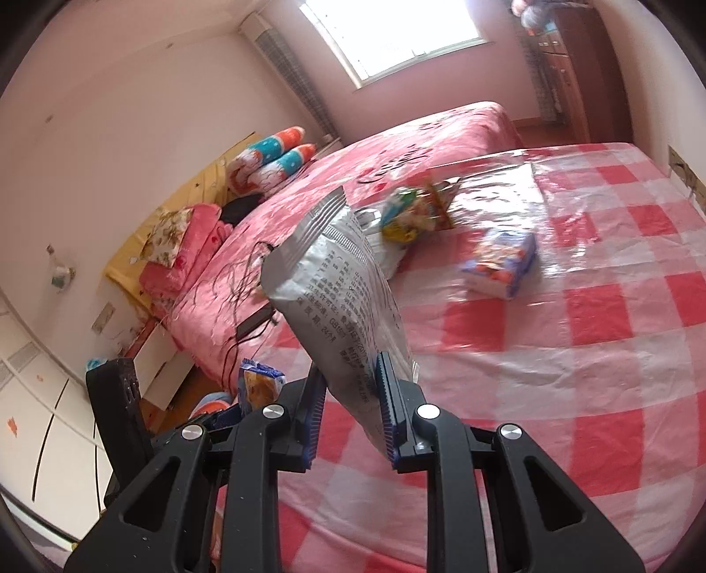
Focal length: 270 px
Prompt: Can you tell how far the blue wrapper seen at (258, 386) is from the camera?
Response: 0.196 m

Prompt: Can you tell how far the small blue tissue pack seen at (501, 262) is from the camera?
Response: 0.211 m

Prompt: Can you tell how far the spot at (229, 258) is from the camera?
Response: 1.298 m

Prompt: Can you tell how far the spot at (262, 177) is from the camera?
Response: 1.863 m

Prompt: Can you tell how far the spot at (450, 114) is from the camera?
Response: 1.213 m

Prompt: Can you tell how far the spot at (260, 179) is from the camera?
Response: 1.868 m

